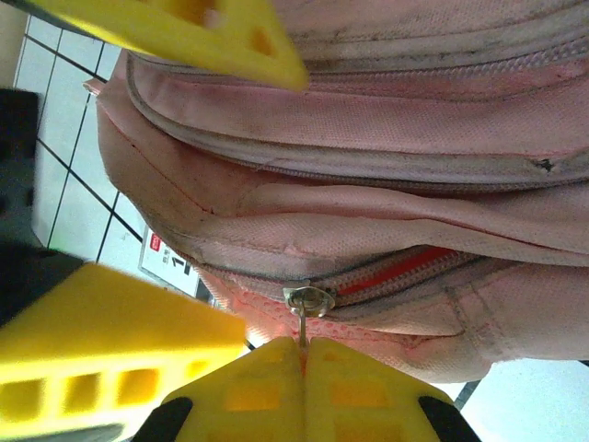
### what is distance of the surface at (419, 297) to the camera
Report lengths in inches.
Looks like 3.8in.

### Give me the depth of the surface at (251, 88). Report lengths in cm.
Its depth is about 12.5cm.

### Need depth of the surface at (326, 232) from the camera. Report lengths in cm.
Its depth is about 9.7cm.

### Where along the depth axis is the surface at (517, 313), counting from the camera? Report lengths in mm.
I'd estimate 90mm.

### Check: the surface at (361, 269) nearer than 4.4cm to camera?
no

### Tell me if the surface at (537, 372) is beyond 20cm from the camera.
no

